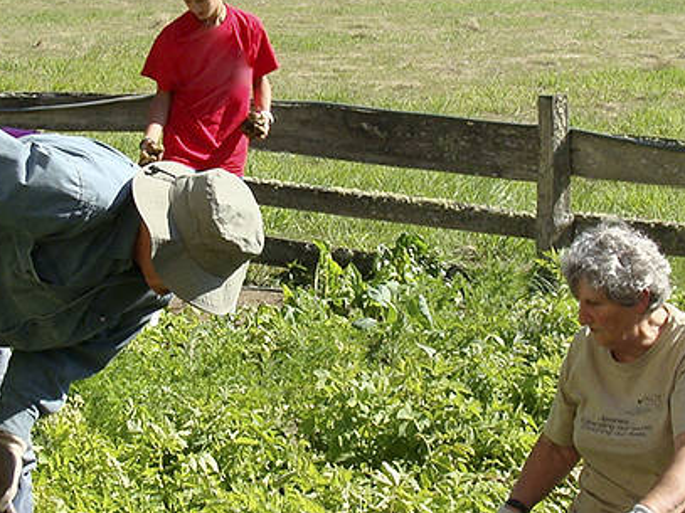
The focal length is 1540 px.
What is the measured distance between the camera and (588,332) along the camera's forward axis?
386 centimetres

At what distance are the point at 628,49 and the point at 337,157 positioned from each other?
686 inches

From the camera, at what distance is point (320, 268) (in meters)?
7.48

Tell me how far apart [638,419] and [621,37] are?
24.2 m

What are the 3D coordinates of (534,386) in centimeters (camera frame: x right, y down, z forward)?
(67, 45, 545)

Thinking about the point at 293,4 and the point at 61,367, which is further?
the point at 293,4

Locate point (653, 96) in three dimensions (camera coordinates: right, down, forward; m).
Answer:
(3.69, -1.90, 18.41)

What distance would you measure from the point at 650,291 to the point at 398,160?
4.62 metres

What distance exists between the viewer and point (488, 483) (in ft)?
14.4

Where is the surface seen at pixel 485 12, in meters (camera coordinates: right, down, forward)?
(3.14, -5.36, 33.79)

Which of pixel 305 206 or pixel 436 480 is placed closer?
pixel 436 480

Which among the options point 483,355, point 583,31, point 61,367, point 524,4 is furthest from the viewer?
point 524,4

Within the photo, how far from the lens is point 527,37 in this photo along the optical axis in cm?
2748

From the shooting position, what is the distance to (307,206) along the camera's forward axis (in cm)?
838

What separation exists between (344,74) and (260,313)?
15407 mm

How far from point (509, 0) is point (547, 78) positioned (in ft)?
58.0

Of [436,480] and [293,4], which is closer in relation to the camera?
[436,480]

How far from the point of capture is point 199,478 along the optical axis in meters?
4.25

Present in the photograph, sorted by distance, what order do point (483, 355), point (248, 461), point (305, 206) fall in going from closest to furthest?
point (248, 461) < point (483, 355) < point (305, 206)

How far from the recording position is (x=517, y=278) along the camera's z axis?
685 cm

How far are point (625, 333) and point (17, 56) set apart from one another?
825 inches

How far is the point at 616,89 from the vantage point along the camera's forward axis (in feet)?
63.1

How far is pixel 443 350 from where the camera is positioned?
601 cm
